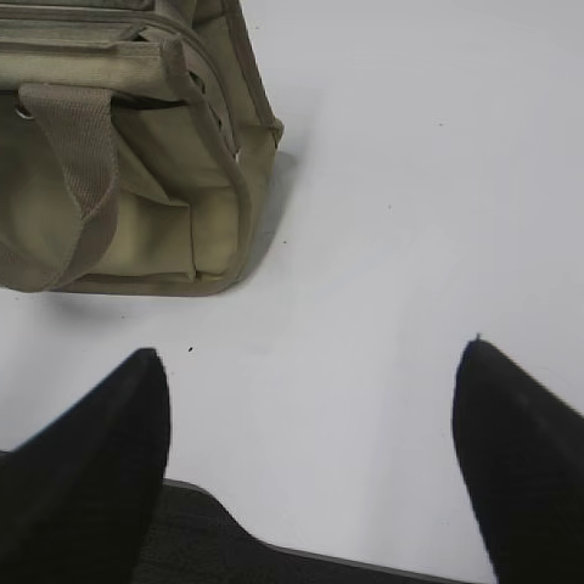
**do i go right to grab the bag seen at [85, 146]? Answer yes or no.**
No

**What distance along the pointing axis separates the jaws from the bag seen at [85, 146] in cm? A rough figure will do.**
21 cm

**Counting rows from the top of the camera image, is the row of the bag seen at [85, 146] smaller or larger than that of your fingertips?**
Smaller

